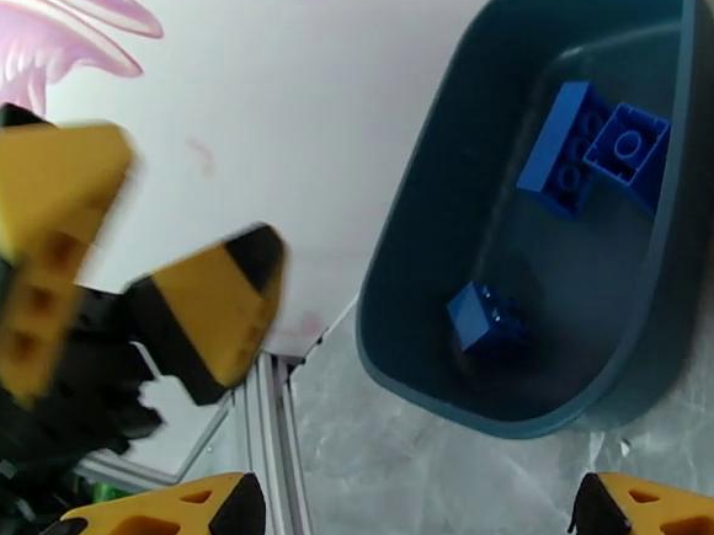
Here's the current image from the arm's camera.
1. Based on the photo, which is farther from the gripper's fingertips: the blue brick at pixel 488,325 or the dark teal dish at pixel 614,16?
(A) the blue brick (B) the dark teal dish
(B)
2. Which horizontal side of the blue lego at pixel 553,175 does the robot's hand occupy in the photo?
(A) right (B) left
(B)
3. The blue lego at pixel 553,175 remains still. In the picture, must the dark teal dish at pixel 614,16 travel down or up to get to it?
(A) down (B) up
(A)
